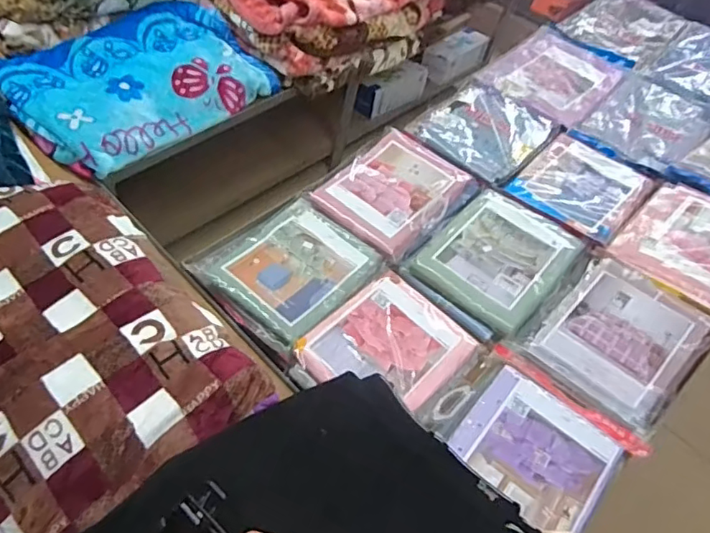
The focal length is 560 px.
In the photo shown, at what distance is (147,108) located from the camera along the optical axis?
4.749ft

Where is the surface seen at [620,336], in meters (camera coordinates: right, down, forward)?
(0.542, 0.152, 1.288)

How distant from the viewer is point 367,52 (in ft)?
5.939

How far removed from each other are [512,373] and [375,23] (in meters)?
1.128

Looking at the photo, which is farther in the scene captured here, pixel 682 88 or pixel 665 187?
pixel 682 88

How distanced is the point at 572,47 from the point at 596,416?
51.10 inches

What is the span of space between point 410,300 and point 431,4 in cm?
115.8

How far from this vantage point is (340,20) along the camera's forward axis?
5.284 ft

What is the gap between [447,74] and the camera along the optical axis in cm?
242.0

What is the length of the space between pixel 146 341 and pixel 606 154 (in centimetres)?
135.2

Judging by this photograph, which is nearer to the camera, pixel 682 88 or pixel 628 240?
pixel 628 240

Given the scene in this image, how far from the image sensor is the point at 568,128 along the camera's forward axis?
1.732m

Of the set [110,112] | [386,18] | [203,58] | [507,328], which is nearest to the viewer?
[507,328]

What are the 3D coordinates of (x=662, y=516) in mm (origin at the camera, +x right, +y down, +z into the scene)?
(784, 659, 1596)

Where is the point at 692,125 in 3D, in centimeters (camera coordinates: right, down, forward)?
(94.0, -39.6, 183.0)

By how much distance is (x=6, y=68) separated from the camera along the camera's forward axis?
4.711ft

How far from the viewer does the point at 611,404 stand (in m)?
1.193

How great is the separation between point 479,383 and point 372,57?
1.114 meters

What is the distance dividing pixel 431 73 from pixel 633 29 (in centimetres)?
67.2

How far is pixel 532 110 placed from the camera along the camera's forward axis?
1.754 m

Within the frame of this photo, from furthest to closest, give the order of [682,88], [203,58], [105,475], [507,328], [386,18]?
[682,88] > [386,18] > [203,58] > [507,328] > [105,475]

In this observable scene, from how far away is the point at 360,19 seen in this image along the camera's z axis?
1.691m

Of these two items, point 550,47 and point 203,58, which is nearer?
point 203,58
